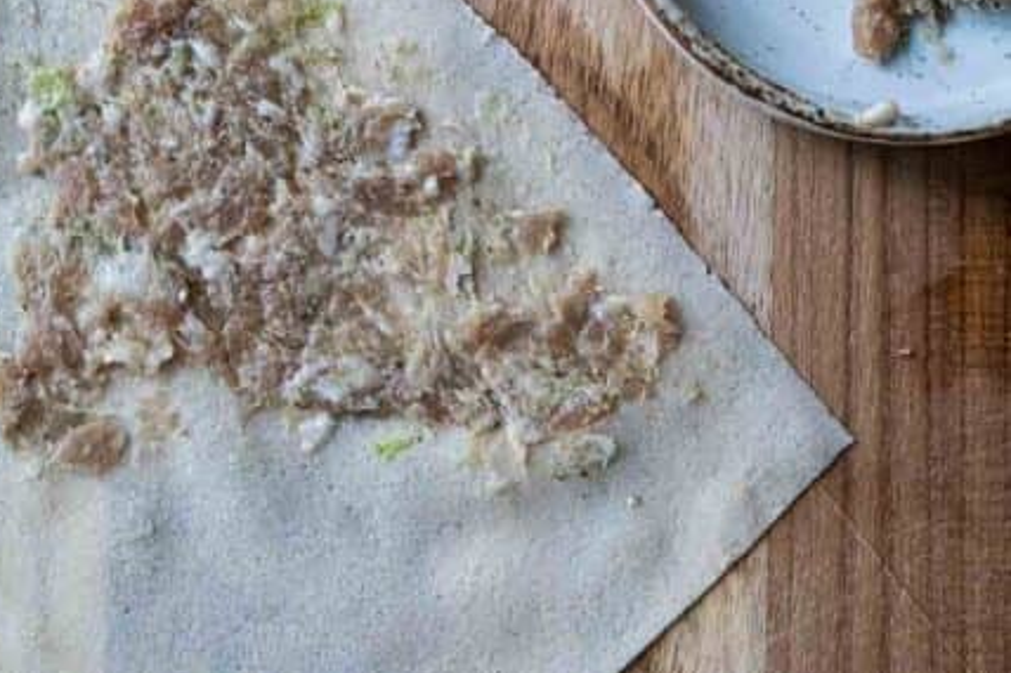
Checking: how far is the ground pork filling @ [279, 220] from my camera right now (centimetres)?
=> 45.1 cm.
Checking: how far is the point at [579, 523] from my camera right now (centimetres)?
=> 45.5 cm.
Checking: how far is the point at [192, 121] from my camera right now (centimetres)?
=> 45.1 cm.
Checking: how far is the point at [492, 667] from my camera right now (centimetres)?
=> 45.4 cm.
